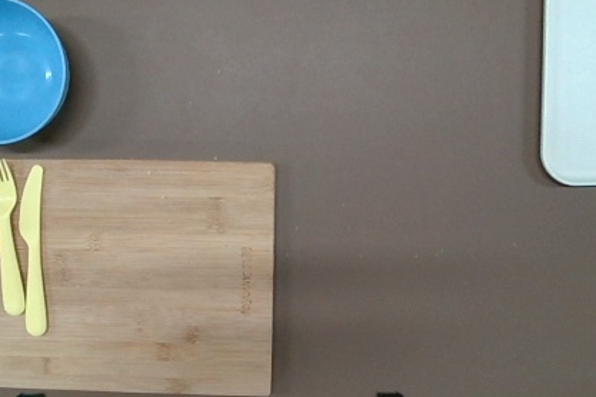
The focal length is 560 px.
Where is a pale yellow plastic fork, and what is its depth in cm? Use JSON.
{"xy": [3, 190], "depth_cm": 55.1}
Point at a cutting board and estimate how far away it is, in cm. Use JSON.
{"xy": [159, 247], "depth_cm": 55.5}
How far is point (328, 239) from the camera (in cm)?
56.2
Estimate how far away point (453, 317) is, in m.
0.56
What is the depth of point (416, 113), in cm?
54.9
